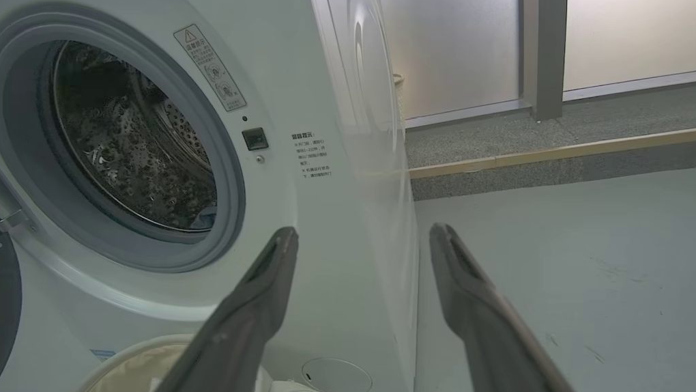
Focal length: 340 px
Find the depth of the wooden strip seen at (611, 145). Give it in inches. 33.9 inches
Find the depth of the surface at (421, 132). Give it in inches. 46.9 inches
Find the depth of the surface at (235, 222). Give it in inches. 15.9 inches
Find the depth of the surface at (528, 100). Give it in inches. 43.4 inches
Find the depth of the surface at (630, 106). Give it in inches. 38.7 inches
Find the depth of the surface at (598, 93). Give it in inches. 40.8 inches
